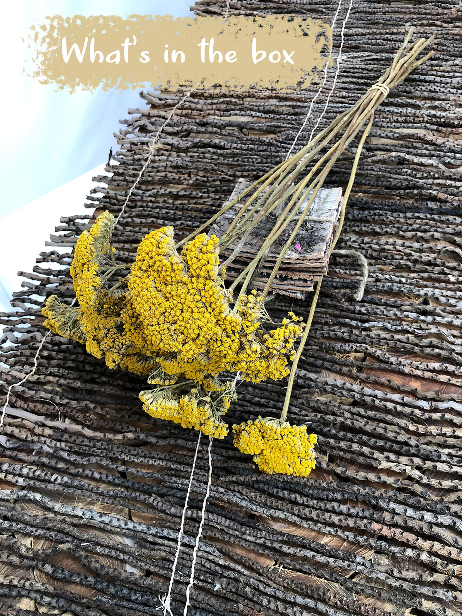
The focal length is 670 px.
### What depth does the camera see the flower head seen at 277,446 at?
60.1 cm

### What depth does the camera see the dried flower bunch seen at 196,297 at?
57.9 cm

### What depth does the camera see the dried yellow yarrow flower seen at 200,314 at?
57.7 cm

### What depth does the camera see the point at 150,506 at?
65.3 cm

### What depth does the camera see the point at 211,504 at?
64.5 cm

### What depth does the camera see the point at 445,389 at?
68.5 cm

